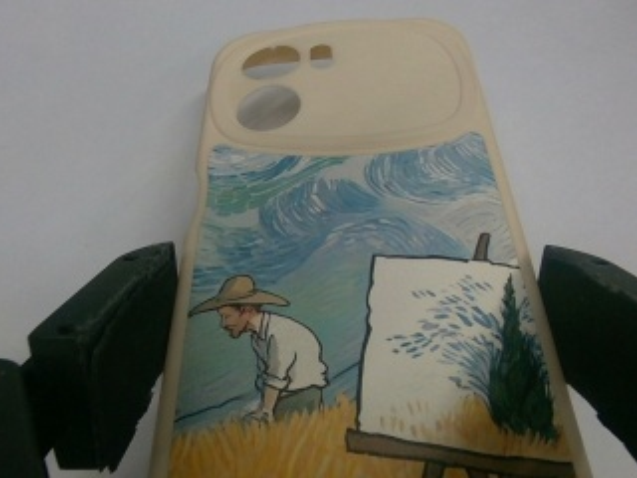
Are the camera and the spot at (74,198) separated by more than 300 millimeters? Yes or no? no
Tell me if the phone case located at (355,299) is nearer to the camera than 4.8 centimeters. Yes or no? no
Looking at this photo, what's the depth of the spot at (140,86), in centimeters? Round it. 17 centimeters
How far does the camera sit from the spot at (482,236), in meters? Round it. 0.09 meters
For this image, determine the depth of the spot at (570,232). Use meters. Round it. 0.14 meters
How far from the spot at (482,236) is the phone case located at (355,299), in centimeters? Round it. 3 centimeters
